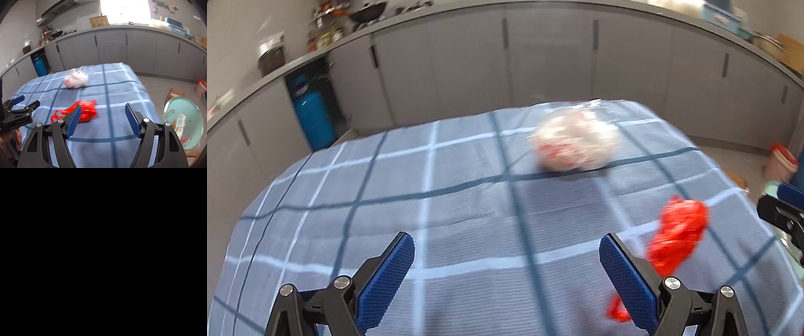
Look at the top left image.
### Quick one: point (x=138, y=120) nearer the lens than point (x=129, y=130)?
A) No
B) Yes
B) Yes

### Which one is more distant from the lens: the bench located at (x=116, y=129) or point (x=90, y=62)?
A) the bench located at (x=116, y=129)
B) point (x=90, y=62)
B) point (x=90, y=62)

### What's the distance to point (x=68, y=131) from the camera position?
A) 0.06 metres
B) 0.04 metres
C) 0.02 metres
A) 0.06 metres

